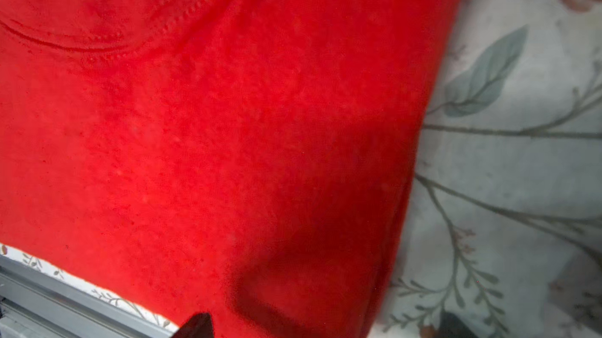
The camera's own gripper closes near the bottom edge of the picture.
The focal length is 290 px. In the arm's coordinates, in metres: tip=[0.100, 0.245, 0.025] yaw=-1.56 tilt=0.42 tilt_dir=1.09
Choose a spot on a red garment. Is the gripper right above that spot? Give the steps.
Red garment: pixel (184, 74)
Where the gripper would land: (327, 317)
Error right in the image ≈ -0.045 m
Error up in the image ≈ 0.075 m
Image right, in the arm's axes = (cos(yaw), sin(yaw)) = (cos(-1.56), sin(-1.56)) = (0.011, -1.000)
Image up, in the arm's axes = (-sin(yaw), cos(yaw)) = (1.000, 0.011)
Move = error right * image right + error up * image up = -0.045 * (0.011, -1.000) + 0.075 * (1.000, 0.011) = (0.075, 0.046) m
New position = tip + move = (0.100, 0.245) + (0.075, 0.046) = (0.175, 0.291) m
Length of the move = sqrt(0.075^2 + 0.046^2) = 0.088 m
Lined up (within 0.02 m)? 0.088 >= 0.02, so no
